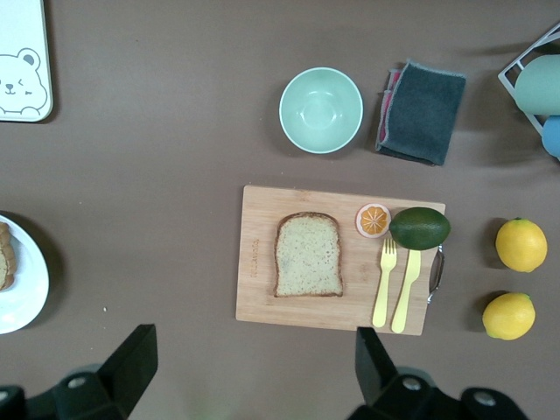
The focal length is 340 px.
<question>What is the larger object in real life, the orange slice @ column 374, row 216 or the speckled light brown bread slice @ column 308, row 248?
(a) the speckled light brown bread slice
(b) the orange slice</question>
<answer>(a) the speckled light brown bread slice</answer>
<question>From the camera's view, does the wooden cutting board @ column 267, row 206 sit to the right or to the left of the orange slice @ column 374, row 216?
(a) right
(b) left</question>
<answer>(b) left</answer>
<question>i want the speckled light brown bread slice @ column 308, row 248 where the wooden cutting board @ column 267, row 206 is. how far left/right, up/down and forward/back in camera terms?
(a) left 6.8 centimeters, up 7.1 centimeters, back 1.2 centimeters
(b) right 6.8 centimeters, down 7.1 centimeters, back 1.2 centimeters
(c) right 6.8 centimeters, up 7.1 centimeters, back 1.2 centimeters
(d) left 6.8 centimeters, down 7.1 centimeters, back 1.2 centimeters</question>
<answer>(a) left 6.8 centimeters, up 7.1 centimeters, back 1.2 centimeters</answer>
